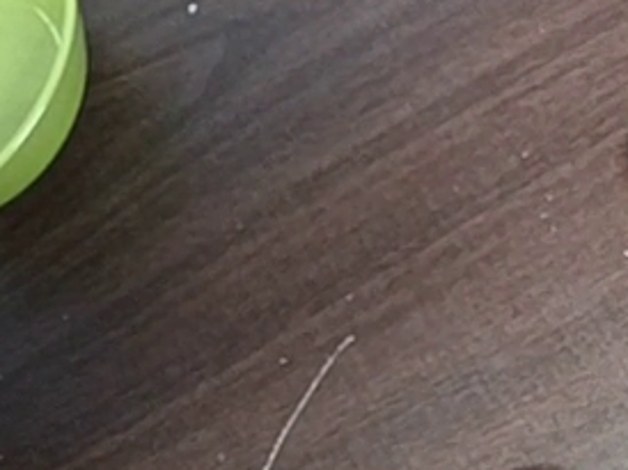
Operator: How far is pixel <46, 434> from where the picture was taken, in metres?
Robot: Approximately 0.229 metres.
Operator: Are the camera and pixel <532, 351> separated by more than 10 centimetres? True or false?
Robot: true
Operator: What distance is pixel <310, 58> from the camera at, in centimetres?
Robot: Close to 24.9 centimetres.
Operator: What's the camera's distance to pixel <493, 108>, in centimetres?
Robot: Its depth is about 23.8 centimetres.
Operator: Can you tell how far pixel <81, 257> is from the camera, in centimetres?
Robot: I'd estimate 24.1 centimetres.
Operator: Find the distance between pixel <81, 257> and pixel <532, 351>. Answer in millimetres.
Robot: Straight line: 144 millimetres.
